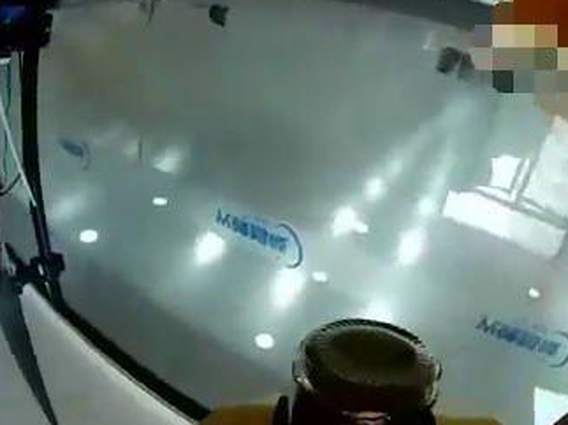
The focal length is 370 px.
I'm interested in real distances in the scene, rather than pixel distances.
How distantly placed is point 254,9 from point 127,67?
0.46 meters

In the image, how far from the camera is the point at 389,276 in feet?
2.66

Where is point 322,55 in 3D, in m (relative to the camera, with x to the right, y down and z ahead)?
(0.070, -0.321, 0.707)

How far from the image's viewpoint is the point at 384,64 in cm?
65.7

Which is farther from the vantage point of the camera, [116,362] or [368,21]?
[116,362]

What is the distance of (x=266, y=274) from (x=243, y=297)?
0.429ft

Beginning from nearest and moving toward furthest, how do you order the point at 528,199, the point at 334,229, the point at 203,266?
the point at 528,199, the point at 334,229, the point at 203,266

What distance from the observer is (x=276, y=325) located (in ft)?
3.40

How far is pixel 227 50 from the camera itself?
31.58 inches

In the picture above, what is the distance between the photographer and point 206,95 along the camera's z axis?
869 mm

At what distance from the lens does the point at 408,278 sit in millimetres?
790

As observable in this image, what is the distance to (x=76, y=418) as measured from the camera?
1281 mm

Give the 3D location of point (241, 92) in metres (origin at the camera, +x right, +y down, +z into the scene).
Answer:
(-0.103, -0.275, 0.822)

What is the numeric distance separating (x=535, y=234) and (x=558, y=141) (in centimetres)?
19.8

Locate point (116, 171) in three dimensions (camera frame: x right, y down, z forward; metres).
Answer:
(-0.554, -0.135, 1.133)

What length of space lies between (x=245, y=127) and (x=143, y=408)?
4.328 ft

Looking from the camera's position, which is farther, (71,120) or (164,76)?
(71,120)

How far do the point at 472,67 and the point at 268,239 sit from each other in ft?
2.02

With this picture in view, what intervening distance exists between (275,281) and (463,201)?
0.52 meters

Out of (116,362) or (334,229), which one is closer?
(334,229)

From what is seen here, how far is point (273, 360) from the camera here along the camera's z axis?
110.3cm

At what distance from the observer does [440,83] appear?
620 millimetres

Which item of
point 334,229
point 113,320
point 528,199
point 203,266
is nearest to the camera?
point 528,199
